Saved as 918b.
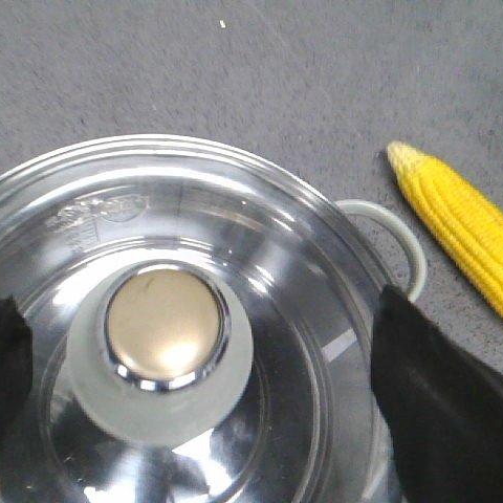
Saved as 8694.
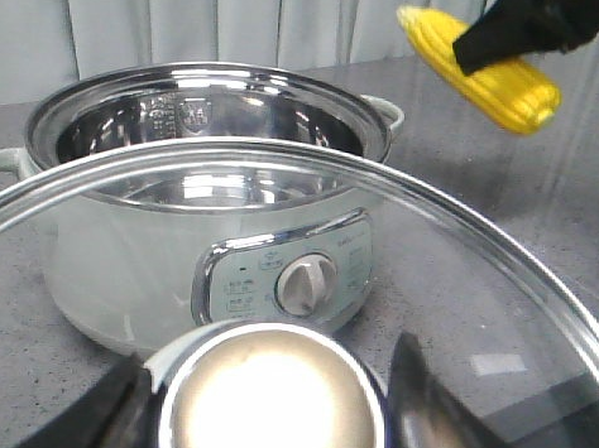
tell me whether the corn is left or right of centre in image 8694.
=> Right
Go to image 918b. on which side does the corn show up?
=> Right
